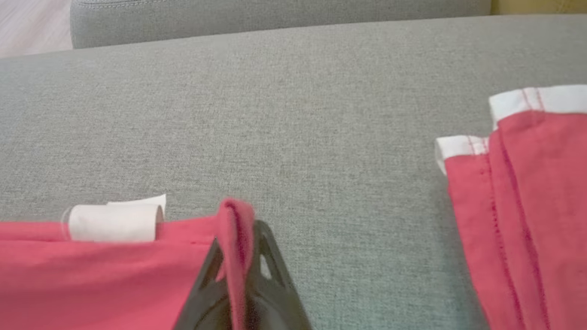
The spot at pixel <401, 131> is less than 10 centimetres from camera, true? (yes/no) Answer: no
